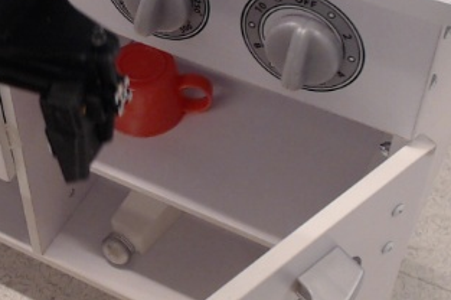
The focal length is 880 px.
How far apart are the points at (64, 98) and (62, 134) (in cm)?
1.9
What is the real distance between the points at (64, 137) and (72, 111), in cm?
1.7
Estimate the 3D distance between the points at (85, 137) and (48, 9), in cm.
4.6
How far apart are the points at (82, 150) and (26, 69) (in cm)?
3.5
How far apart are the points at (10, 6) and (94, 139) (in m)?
0.07
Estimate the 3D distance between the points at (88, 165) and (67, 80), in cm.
4.0
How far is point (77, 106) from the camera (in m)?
0.29
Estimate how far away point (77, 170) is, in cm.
32.1
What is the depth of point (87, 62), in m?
0.29
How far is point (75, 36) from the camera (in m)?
0.29
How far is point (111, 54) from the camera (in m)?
0.28
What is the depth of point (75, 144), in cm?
30.7
